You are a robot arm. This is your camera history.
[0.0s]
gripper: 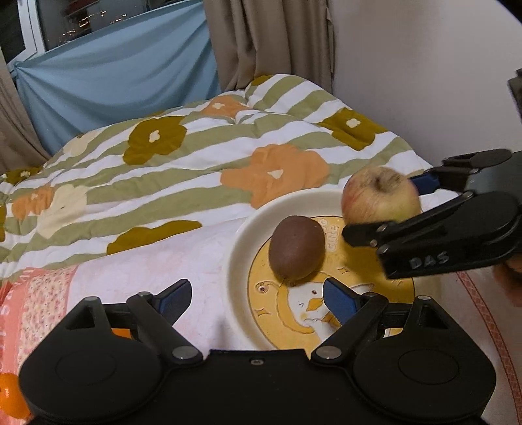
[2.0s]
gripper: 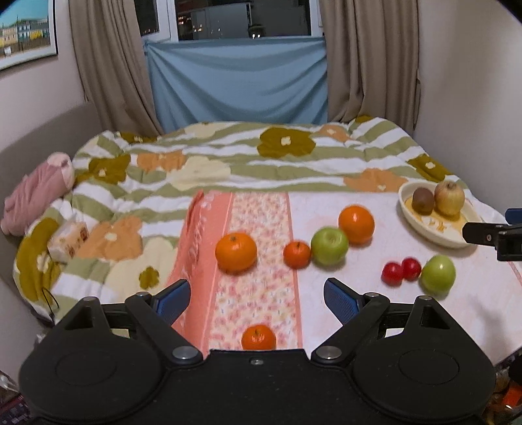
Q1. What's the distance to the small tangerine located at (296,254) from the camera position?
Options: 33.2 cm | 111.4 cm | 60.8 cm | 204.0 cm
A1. 33.2 cm

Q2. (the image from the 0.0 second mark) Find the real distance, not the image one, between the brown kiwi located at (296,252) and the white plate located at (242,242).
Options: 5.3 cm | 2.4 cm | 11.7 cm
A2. 5.3 cm

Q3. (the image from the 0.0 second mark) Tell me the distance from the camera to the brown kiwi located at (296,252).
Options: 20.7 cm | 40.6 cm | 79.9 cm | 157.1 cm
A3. 20.7 cm

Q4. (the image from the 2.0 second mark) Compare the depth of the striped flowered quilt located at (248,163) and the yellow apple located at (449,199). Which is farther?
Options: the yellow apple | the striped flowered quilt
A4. the striped flowered quilt

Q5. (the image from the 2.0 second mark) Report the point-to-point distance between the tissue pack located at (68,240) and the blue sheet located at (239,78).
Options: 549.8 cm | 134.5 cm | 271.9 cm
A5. 134.5 cm

